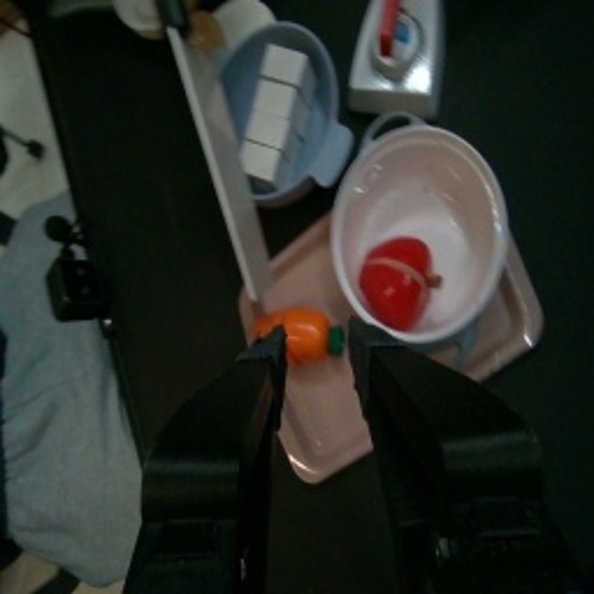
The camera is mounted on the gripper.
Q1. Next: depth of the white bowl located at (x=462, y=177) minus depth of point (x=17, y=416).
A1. -0.252 meters.

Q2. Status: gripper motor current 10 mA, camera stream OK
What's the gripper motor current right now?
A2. 10 mA

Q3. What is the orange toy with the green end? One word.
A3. Carrot

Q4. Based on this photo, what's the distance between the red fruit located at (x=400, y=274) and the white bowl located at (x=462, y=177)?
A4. 0.072 meters.

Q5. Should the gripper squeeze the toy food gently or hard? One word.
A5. Gently

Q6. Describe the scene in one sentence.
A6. A black gripper reaches over a dark table with toy food, a pink tray, two toy pots and a toy stove knob unit.

